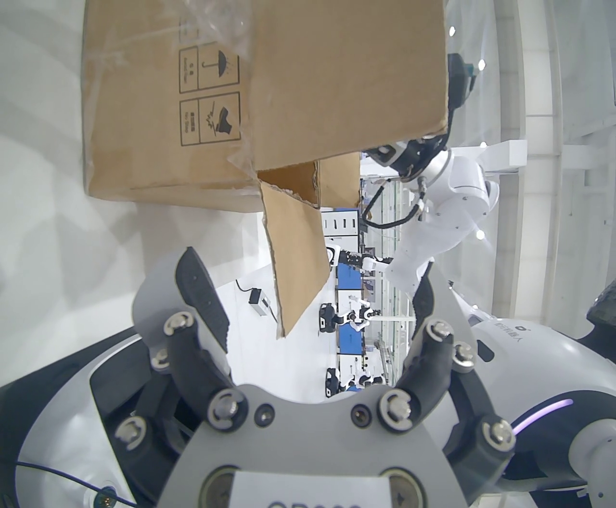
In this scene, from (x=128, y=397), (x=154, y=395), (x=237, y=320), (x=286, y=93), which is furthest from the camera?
(x=237, y=320)

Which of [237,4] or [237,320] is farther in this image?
[237,320]

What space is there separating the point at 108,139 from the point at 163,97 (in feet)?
0.202

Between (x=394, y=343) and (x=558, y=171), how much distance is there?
211.30 inches

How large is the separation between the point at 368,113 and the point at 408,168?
0.239 m

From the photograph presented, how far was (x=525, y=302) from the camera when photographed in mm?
4423

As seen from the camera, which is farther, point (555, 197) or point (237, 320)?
point (555, 197)

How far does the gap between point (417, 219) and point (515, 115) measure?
5.626 meters

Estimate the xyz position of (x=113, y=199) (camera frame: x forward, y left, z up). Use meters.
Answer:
(0.205, 0.187, 0.051)

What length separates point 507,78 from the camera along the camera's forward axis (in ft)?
12.858

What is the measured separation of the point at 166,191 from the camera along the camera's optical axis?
192 millimetres

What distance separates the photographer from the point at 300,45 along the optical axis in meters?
0.128

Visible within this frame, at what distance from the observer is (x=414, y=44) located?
0.098m

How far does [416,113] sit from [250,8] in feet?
0.462

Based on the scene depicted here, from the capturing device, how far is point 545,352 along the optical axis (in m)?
0.346

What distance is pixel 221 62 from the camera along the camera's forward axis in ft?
0.498

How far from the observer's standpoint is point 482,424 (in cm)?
6.1

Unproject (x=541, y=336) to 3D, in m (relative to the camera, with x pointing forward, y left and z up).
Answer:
(0.377, -0.400, -0.146)

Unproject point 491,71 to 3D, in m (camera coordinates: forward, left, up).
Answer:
(4.131, -3.449, 3.578)

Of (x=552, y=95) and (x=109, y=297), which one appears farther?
(x=552, y=95)

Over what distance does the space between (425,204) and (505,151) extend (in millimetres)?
5140

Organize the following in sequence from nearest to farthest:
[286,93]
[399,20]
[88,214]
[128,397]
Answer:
[399,20] < [286,93] < [88,214] < [128,397]

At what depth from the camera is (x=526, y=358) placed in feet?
1.159
